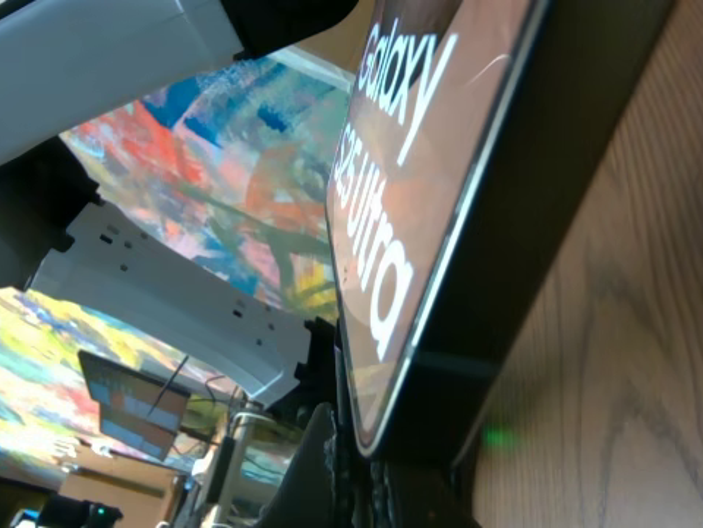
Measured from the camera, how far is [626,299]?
312 millimetres

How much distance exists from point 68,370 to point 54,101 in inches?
90.37

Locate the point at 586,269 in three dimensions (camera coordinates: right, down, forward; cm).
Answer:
(17.5, 0.4, 35.5)

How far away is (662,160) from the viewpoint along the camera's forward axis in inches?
12.82

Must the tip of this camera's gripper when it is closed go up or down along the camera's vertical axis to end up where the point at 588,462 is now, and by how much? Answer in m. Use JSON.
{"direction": "down", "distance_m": 0.087}

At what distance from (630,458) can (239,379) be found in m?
0.253

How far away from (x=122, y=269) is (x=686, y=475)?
341 millimetres

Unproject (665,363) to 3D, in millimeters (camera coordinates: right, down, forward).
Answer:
(177, 56, 269)

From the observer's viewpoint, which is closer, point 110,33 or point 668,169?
point 110,33

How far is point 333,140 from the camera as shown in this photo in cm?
90.4

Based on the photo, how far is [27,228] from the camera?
274mm

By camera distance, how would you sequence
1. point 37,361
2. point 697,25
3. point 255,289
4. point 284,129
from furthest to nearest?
point 37,361 → point 255,289 → point 284,129 → point 697,25

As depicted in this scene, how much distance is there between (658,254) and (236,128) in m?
0.786

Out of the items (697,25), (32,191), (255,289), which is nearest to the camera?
(32,191)

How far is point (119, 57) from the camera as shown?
203 millimetres

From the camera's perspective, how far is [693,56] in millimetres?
334

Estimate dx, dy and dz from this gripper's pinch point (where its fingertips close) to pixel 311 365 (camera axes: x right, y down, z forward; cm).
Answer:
(-2.9, 4.4, 27.1)

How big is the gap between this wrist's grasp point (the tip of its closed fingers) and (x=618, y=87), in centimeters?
7.5

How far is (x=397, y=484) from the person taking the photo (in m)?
0.069

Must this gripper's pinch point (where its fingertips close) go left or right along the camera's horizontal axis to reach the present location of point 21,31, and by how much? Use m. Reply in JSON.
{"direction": "left", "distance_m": 0.137}

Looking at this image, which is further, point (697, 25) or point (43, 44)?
point (697, 25)

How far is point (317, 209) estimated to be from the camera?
1.058 m

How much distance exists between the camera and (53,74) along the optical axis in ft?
0.685

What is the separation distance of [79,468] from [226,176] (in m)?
3.502

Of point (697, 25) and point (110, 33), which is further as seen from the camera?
point (697, 25)

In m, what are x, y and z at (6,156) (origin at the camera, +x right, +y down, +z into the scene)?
(-0.176, -0.055, 0.237)

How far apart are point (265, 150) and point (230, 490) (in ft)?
3.267
